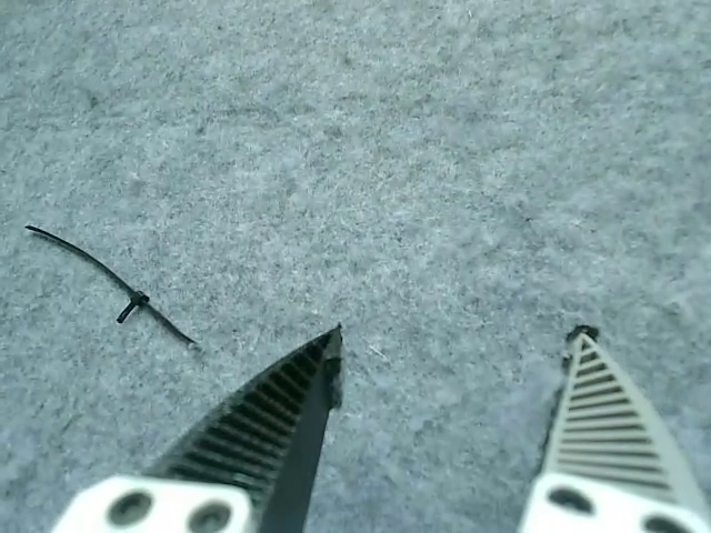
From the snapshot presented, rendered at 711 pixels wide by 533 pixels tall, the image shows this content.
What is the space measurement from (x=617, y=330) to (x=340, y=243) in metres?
0.09

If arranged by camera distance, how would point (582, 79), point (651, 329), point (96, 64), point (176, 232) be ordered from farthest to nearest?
point (96, 64)
point (176, 232)
point (582, 79)
point (651, 329)

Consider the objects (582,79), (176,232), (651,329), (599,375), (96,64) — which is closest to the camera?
(599,375)

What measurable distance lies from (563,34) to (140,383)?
0.20m

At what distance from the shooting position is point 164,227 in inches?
8.03

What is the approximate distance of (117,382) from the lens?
187 mm

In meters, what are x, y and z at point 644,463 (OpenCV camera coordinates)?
(0.047, 0.032, 0.081)

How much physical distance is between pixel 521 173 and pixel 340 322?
0.08m

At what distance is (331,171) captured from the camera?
189 mm

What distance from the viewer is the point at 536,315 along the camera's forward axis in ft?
0.50

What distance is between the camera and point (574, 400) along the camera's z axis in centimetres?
9.8

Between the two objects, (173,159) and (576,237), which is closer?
(576,237)

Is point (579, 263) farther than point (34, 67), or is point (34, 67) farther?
point (34, 67)

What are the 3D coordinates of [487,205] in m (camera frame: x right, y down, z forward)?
(0.044, -0.020, 0.167)

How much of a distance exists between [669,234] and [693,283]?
0.052 feet

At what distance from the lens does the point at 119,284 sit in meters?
0.20

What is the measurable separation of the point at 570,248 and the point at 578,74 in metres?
0.06

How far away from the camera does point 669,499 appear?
7.3 centimetres

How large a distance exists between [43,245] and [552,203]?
0.681 ft

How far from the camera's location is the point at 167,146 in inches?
8.58

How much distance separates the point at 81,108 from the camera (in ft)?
0.79

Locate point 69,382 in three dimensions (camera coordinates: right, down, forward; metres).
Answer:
(-0.109, 0.045, 0.193)

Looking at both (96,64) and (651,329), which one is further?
(96,64)
